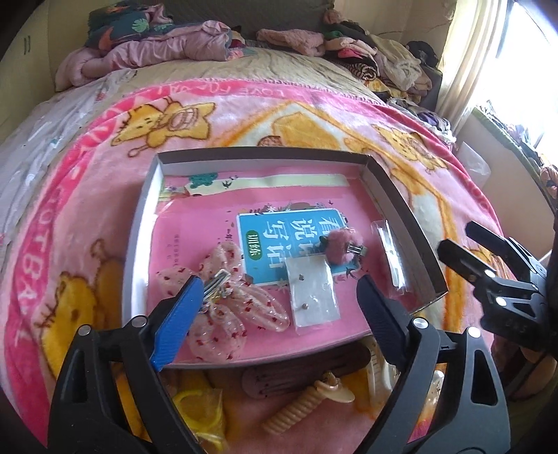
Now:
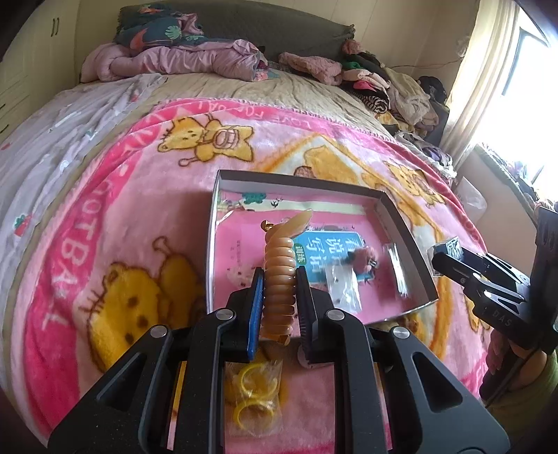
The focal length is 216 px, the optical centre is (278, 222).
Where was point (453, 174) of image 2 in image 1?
[453, 139]
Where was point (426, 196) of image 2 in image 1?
[425, 161]
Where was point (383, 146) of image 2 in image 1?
[371, 109]
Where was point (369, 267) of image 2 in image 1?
[349, 256]
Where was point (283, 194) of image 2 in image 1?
[238, 171]
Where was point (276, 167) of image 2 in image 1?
[235, 141]
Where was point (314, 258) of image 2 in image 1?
[273, 249]
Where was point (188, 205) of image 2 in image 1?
[128, 200]
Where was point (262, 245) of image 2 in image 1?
[206, 238]
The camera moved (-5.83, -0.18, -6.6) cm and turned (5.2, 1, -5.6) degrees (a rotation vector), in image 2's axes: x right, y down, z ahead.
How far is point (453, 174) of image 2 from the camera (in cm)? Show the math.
In image 1: (453, 139)
Lens distortion: too large to triangulate
Depth by eye ≈ 111.0 cm
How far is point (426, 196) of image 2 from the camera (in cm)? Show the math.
In image 1: (425, 161)
Lens distortion: too large to triangulate
Depth by eye ≈ 51.2 cm
